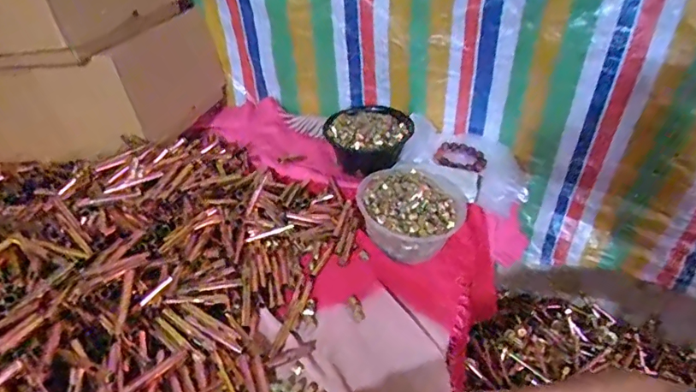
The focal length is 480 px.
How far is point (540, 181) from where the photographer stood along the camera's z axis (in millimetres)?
946

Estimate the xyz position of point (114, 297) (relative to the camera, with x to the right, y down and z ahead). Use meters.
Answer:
(-0.277, 0.120, 0.565)

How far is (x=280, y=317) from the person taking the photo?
635 mm

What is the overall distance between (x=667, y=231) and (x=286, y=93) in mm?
805

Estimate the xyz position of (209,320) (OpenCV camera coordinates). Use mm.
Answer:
(-174, 155, 596)

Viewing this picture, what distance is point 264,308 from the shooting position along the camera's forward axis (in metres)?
0.64

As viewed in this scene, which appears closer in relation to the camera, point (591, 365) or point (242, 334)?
point (242, 334)

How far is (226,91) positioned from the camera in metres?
1.05

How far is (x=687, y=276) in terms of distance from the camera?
948 millimetres

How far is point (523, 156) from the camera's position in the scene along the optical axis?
93.8 cm

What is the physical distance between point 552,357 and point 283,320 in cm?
65.9

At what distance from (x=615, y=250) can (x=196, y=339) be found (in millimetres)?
847

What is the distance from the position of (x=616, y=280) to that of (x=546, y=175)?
30.8cm

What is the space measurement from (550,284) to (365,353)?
704mm

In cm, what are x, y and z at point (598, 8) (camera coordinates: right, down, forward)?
(35.4, -26.6, 67.6)

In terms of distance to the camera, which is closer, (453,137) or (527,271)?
(453,137)

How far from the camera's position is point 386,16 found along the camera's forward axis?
838mm

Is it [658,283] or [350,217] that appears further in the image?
[658,283]

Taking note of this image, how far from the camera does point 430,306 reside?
66.5 centimetres

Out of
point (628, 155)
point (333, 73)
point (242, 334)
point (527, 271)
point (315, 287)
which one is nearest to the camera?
point (242, 334)

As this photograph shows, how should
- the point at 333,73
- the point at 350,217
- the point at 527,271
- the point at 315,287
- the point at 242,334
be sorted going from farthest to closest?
the point at 527,271
the point at 333,73
the point at 350,217
the point at 315,287
the point at 242,334

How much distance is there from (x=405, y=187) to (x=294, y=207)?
0.18 metres

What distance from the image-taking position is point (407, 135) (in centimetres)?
85.7
